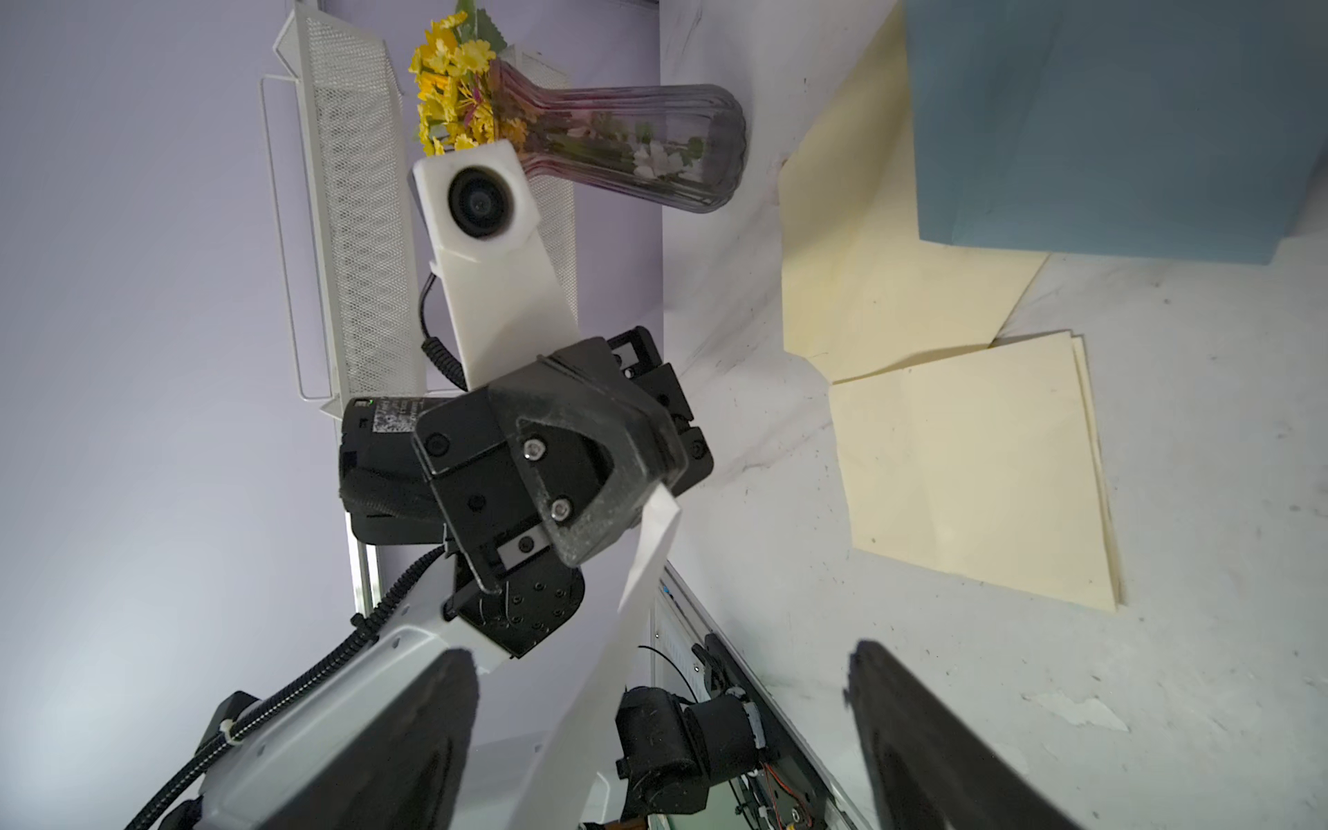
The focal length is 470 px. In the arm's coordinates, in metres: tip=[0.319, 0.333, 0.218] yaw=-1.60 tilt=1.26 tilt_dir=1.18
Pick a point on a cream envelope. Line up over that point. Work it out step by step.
Cream envelope: pixel (970, 467)
Spot straight below the gripper: (1216, 542)
Gap right in the picture: about -0.085 m
Gap up in the picture: about 0.006 m
Picture right, in the arm's axes = (cos(yaw), sin(yaw)) = (cos(-1.60), sin(-1.60)) = (-0.029, -1.000)
Picture up, in the arm's axes = (-sin(yaw), cos(yaw)) = (1.000, -0.029)
Move = gap right * picture right + gap up * picture up = -0.085 * (-0.029, -1.000) + 0.006 * (1.000, -0.029) = (0.008, 0.085) m
Goal = tip + move = (0.319, 0.333) + (0.008, 0.085) = (0.327, 0.418) m
Length of the move = sqrt(0.008^2 + 0.085^2) = 0.085 m
Lined up before the move (within 0.02 m)? 0.085 >= 0.02, so no
